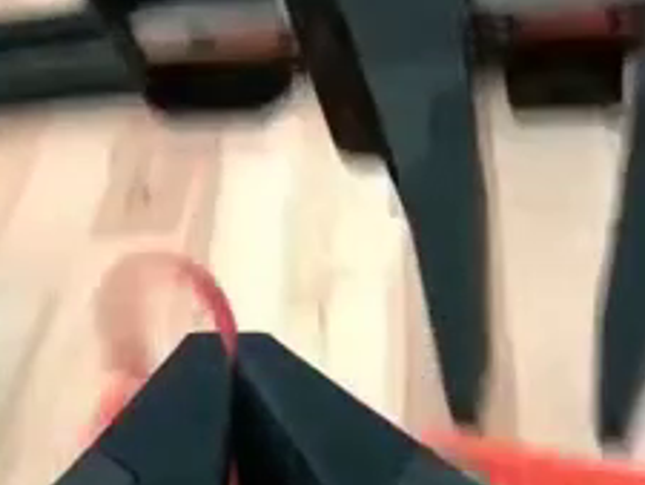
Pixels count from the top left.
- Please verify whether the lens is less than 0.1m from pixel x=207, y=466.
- Yes
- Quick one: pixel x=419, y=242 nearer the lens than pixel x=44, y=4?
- Yes
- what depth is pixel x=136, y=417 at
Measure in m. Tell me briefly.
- In camera coordinates, pixel x=136, y=417 has a depth of 0.081m.
